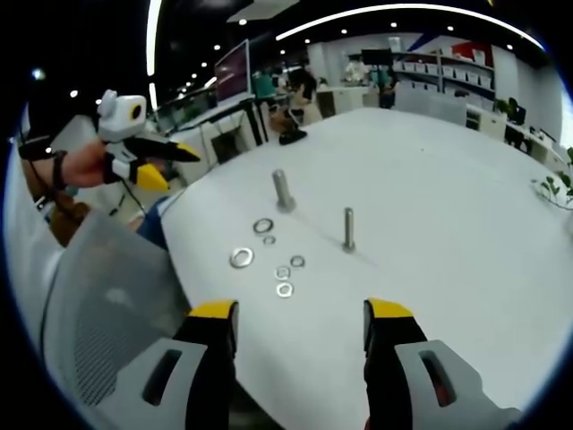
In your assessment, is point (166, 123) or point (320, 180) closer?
point (320, 180)

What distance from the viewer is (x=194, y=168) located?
81.36 inches

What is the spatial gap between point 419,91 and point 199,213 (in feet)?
3.781

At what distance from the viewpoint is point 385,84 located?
8.159ft

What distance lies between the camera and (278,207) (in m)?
0.323

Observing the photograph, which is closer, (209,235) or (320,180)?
(209,235)

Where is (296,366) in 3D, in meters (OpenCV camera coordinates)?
(0.004, 0.134, 0.134)

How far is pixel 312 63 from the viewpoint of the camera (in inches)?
120.20

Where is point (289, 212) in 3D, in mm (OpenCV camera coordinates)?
(-5, -10, 305)

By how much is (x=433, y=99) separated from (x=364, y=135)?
24.78 inches

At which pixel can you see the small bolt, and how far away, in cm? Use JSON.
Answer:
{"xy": [348, 228], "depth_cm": 20.3}

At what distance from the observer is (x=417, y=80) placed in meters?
2.434

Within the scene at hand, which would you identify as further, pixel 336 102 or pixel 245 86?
pixel 336 102

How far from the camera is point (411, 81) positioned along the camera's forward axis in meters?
2.545

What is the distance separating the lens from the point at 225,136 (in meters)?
2.119

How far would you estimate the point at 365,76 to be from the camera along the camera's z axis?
8.713 feet

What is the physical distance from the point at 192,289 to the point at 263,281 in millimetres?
104

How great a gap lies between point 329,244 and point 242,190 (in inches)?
9.60
